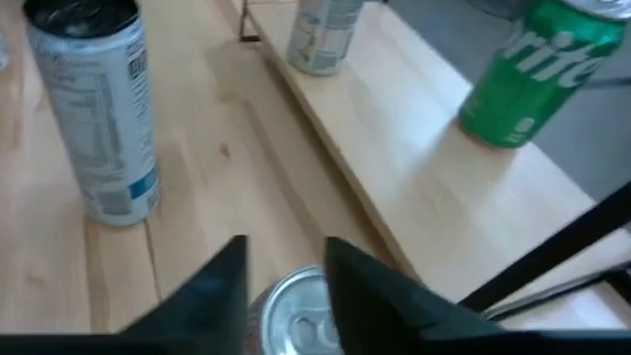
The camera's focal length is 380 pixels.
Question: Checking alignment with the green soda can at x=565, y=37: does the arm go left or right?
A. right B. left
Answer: A. right

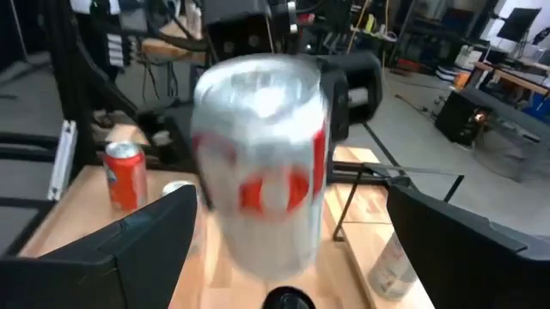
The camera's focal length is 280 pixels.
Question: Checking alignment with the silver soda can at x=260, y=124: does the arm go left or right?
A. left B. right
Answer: A. left

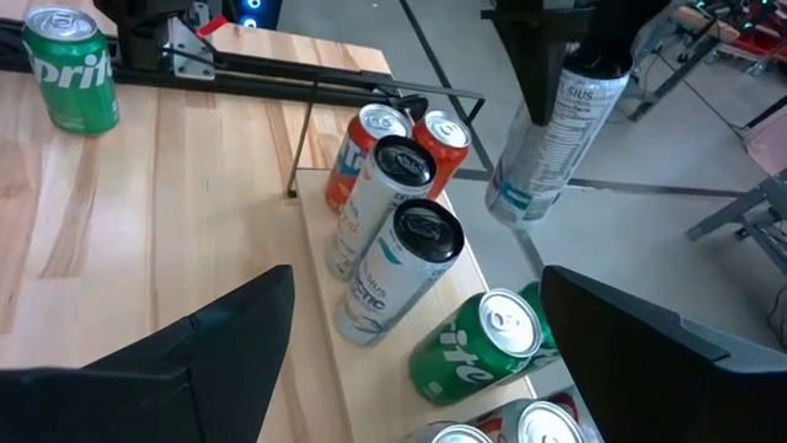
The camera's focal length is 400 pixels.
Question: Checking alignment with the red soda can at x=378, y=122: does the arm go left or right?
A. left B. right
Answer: A. left

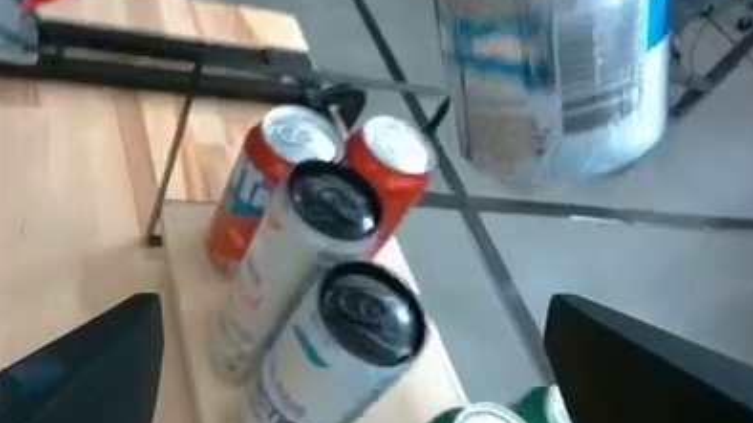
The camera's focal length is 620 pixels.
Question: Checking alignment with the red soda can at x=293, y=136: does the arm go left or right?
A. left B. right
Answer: A. left

